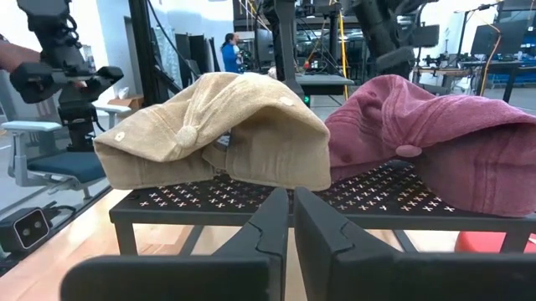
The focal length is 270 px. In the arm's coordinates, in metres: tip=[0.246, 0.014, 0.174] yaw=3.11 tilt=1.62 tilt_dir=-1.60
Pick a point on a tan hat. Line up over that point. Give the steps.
Tan hat: pixel (161, 150)
Going straight down, the gripper lands: below the image
Gap right in the image ≈ -0.093 m
Gap up in the image ≈ 0.103 m
Image right, in the arm's axes = (cos(yaw), sin(yaw)) = (cos(3.11), sin(3.11)) = (-1.000, 0.032)
Image up, in the arm's axes = (-sin(yaw), cos(yaw)) = (-0.032, -1.000)
Move = gap right * image right + gap up * image up = -0.093 * (-1.000, 0.032) + 0.103 * (-0.032, -1.000) = (0.090, -0.106) m
Target = tip + move = (0.246, 0.014) + (0.090, -0.106) = (0.336, -0.092) m
Distance to move = sqrt(0.090^2 + (-0.106)^2) = 0.139 m
Already lined up (within 0.02 m)? 0.139 >= 0.02, so no
